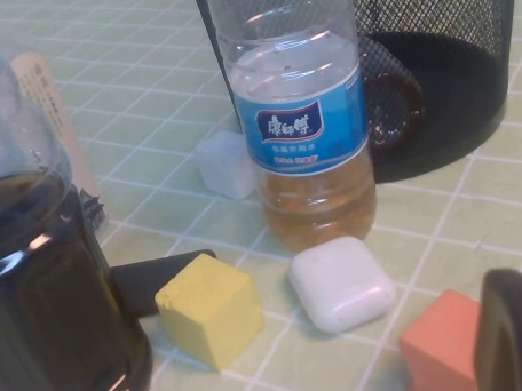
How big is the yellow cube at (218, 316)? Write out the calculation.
Physical size: about 5.6 cm
Endpoints: (179, 274), (246, 346)
Size in the image = sqrt((246 - 179)^2 + (346 - 274)^2) = 98 px
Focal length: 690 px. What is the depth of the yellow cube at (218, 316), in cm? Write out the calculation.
Depth = focal length * physical size / size in the image = 690 * 5.6 / 98 = 39.4 cm
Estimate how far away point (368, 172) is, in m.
0.413
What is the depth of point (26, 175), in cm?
28.2
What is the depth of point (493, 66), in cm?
51.3
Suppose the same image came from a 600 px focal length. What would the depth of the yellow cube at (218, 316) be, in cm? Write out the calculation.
Depth = focal length * physical size / size in the image = 600 * 5.6 / 98 = 34.3 cm
